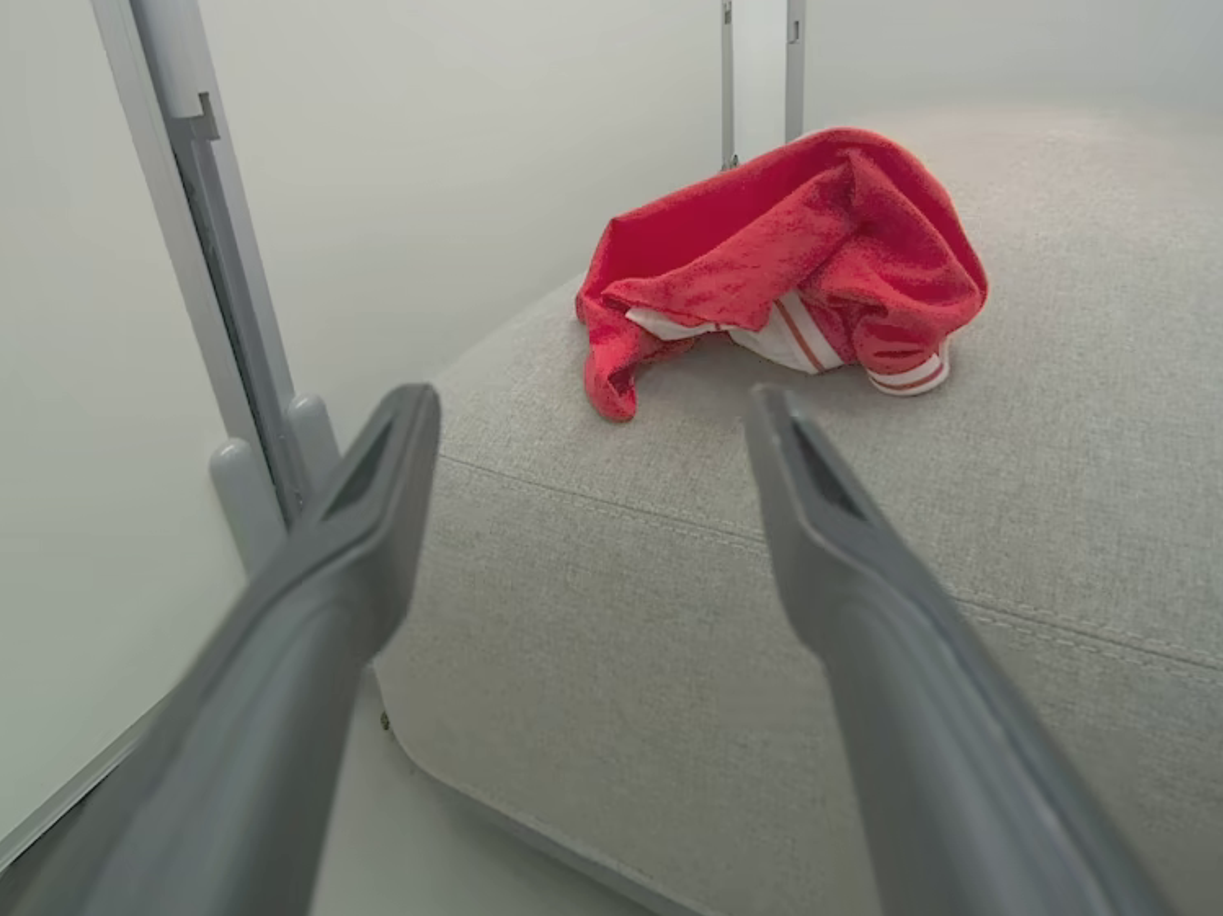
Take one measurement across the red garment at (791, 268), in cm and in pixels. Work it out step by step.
Real span ≈ 19.2 cm
Endpoints: (581, 288), (973, 252)
Span in pixels = sqrt((973 - 581)^2 + (288 - 252)^2) = 394 px
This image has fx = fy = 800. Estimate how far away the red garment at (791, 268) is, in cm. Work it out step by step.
Depth = focal length * real span / span in pixels = 800 * 19.2 / 394 = 39.0 cm
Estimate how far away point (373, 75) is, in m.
0.719
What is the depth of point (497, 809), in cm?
46.5
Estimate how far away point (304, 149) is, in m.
0.665
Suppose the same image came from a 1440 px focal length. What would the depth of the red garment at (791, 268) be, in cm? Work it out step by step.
Depth = focal length * real span / span in pixels = 1440 * 19.2 / 394 = 70.2 cm
